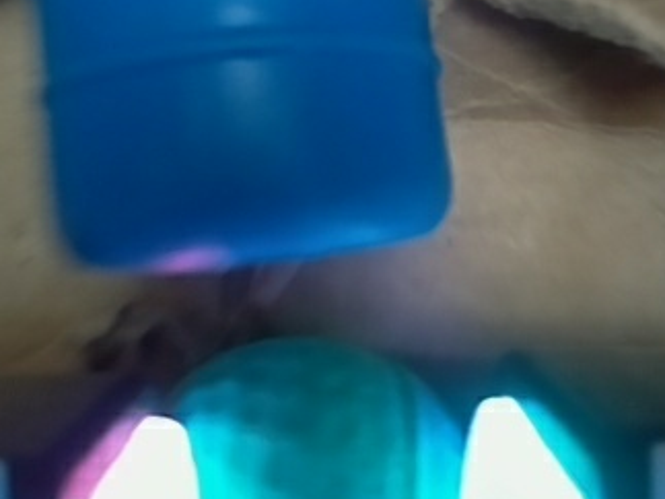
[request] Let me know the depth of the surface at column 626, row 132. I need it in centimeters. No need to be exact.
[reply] 9
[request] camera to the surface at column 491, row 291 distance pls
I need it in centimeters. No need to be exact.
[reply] 9
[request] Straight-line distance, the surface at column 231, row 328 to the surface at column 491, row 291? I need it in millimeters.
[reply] 35
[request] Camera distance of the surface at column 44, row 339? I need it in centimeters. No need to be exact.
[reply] 9
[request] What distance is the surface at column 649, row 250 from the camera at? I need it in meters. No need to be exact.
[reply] 0.09
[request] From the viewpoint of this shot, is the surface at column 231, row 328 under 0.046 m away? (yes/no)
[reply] No
